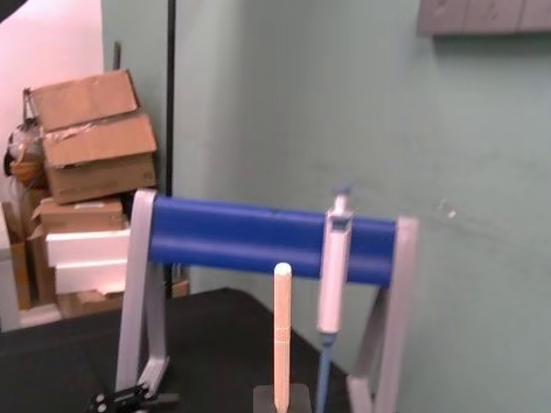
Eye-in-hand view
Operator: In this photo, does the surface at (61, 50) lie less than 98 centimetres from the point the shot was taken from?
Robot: nope
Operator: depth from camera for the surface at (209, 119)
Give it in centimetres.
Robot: 153 centimetres
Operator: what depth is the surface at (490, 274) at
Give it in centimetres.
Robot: 77 centimetres
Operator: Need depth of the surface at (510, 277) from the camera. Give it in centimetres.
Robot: 74 centimetres
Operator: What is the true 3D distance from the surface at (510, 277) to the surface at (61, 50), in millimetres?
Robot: 2347 millimetres
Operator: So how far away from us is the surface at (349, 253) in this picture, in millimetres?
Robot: 482 millimetres
